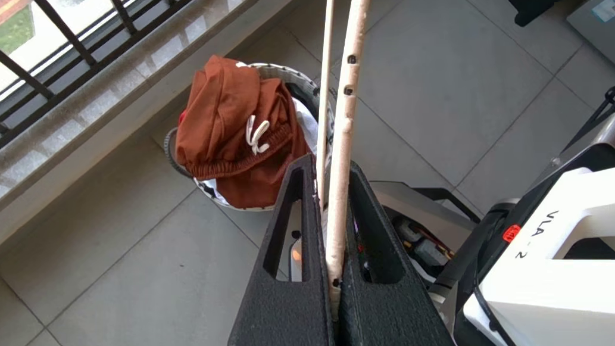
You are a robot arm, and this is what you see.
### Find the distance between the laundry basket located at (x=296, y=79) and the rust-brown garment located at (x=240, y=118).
~24.8cm

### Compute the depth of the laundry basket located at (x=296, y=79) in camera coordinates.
~99.6cm

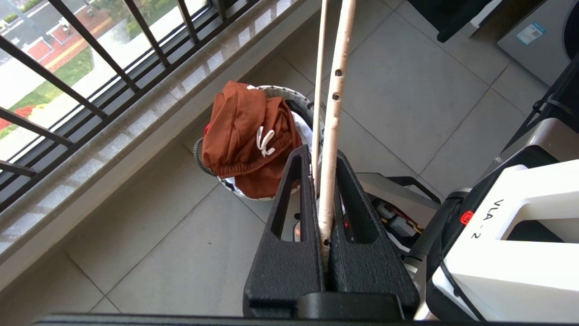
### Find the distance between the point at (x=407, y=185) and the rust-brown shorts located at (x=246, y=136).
~62.9cm

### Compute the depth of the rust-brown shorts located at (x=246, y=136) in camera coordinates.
~79.1cm

